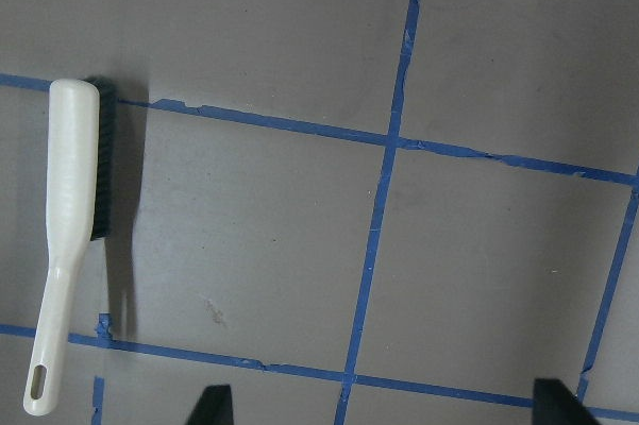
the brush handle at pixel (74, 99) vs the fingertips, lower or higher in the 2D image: higher
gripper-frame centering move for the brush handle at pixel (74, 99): left 23 centimeters, then up 12 centimeters
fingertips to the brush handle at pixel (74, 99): 36 centimeters
